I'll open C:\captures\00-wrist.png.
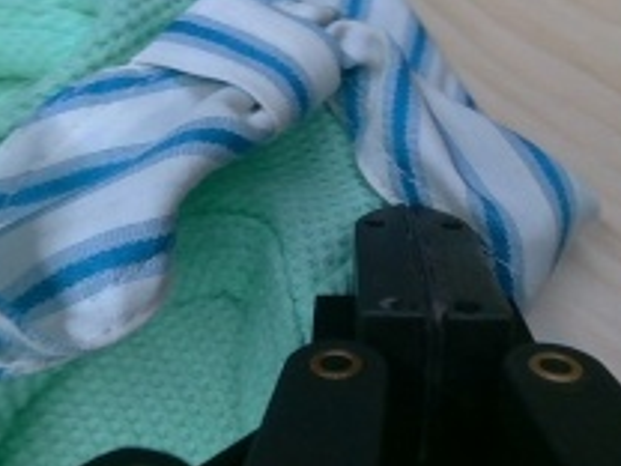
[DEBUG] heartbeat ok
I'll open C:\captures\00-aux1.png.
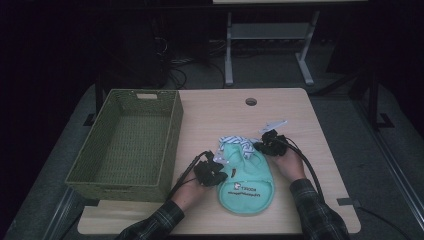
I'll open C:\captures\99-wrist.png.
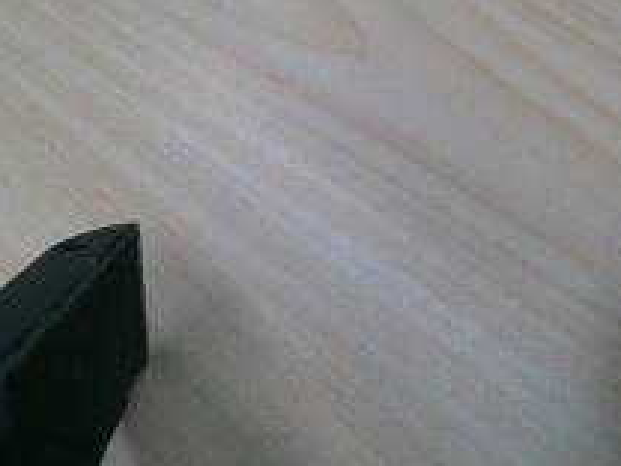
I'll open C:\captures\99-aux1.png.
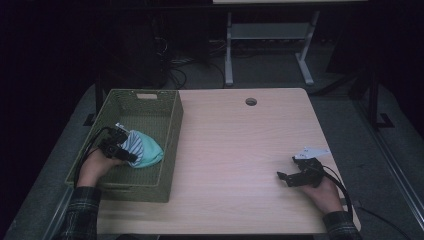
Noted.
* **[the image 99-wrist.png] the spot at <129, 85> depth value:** 5.1 in
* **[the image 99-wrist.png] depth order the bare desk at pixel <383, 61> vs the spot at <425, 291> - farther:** the bare desk at pixel <383, 61>
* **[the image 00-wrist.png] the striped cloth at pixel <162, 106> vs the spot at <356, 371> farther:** the striped cloth at pixel <162, 106>
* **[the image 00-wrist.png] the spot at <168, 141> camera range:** 3.4 in
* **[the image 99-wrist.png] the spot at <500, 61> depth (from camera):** 5.0 in
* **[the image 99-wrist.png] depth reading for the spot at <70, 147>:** 4.9 in
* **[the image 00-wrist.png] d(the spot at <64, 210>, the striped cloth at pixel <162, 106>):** 0.7 in
